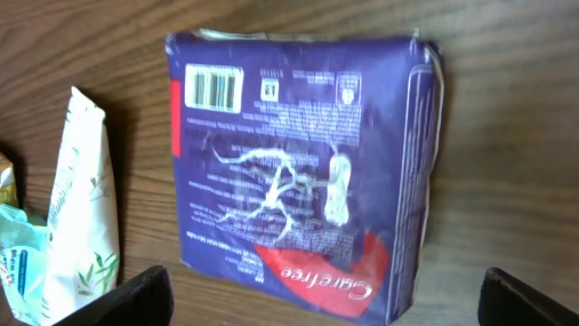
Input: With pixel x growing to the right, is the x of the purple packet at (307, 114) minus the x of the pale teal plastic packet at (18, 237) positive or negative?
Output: Positive
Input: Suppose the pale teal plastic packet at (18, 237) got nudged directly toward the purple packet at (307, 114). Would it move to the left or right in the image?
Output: Right
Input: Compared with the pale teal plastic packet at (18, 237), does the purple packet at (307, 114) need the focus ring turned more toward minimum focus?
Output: Yes
